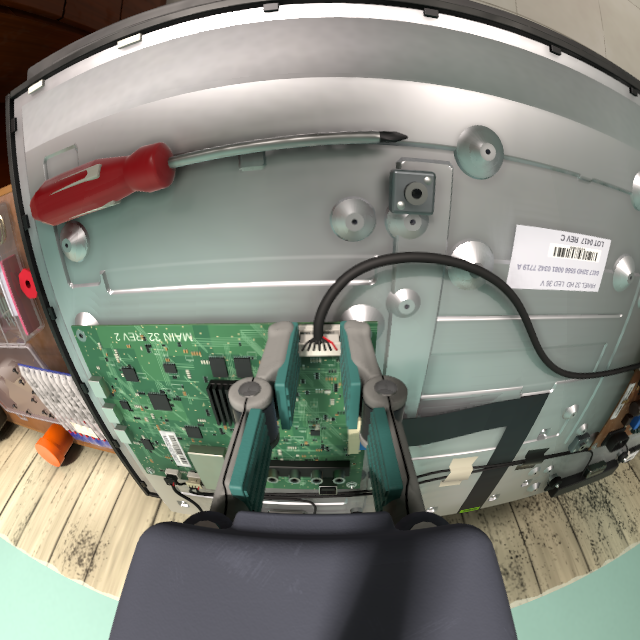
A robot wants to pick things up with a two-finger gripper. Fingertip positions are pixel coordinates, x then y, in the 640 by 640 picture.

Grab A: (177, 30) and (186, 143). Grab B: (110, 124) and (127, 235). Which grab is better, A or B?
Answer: B

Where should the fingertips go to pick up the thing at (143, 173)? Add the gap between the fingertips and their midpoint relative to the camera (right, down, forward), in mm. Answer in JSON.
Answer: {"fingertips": [[182, 116], [192, 205]], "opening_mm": 42, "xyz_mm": [-59, -71, 119]}

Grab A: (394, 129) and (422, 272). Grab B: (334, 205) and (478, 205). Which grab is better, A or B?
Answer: B

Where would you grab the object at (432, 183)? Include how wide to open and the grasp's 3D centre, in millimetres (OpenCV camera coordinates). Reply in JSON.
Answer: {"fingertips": [[362, 201], [454, 206]], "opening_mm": 43, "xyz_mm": [41, -52, 131]}

